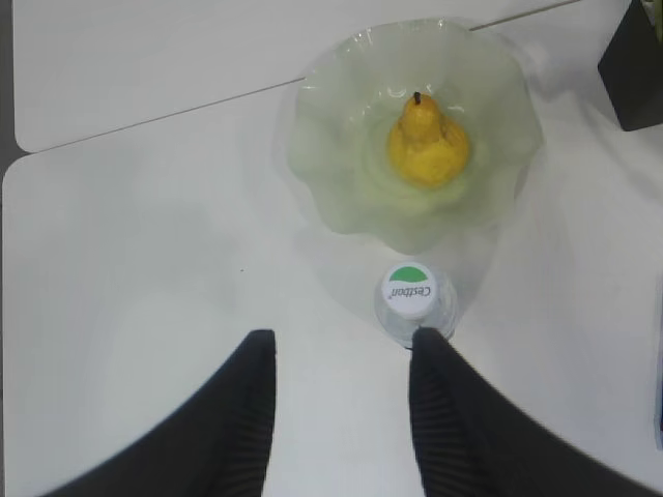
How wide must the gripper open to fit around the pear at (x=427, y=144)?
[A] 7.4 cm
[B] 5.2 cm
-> A
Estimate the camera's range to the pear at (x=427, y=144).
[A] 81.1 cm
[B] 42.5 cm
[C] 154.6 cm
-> B
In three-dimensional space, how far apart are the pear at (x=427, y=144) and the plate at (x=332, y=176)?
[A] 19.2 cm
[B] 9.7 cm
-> B
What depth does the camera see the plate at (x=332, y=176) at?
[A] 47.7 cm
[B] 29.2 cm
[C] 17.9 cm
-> A
